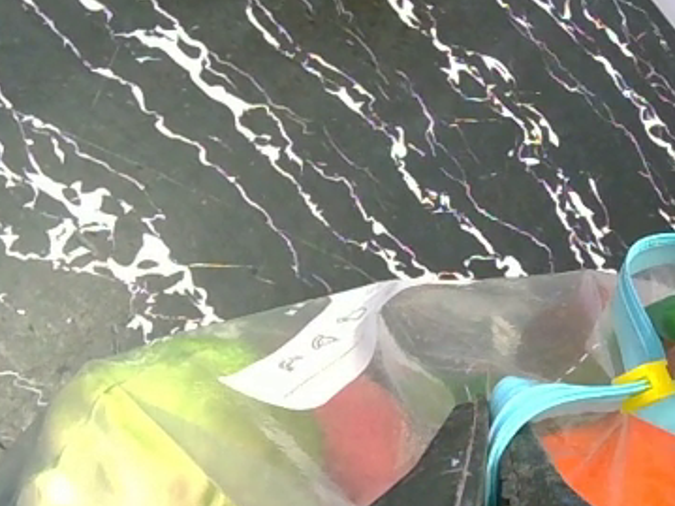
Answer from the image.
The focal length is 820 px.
The spot at pixel x=465, y=89 is more remote from the camera than the spot at pixel x=53, y=283 by 0.158 meters.
As far as I can tell, the spot at pixel x=343, y=236 is 0.445 meters from the camera.
distance from the spot at pixel x=57, y=213 to the spot at pixel x=147, y=143 is roughly 0.057 meters
Measured from the camera, the spot at pixel x=57, y=213 is 0.385 meters away.
